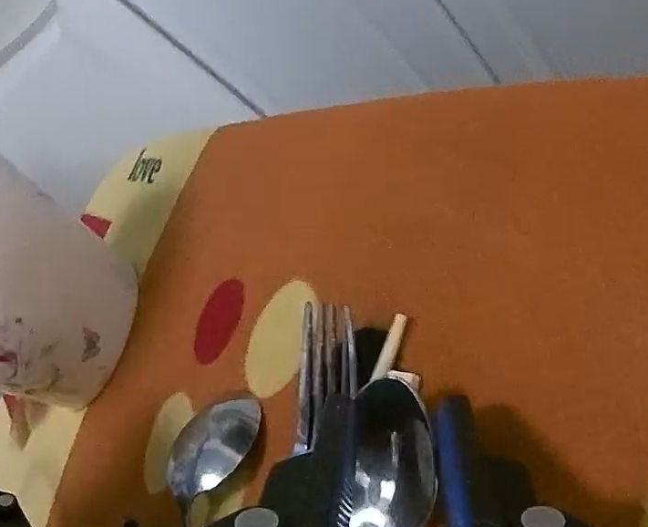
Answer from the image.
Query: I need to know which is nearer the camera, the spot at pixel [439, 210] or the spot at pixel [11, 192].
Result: spot at pixel [439, 210]
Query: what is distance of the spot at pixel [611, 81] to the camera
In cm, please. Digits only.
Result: 14.3
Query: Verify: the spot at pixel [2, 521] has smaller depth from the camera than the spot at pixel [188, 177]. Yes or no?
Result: Yes
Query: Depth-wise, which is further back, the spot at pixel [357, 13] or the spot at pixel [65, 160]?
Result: spot at pixel [65, 160]
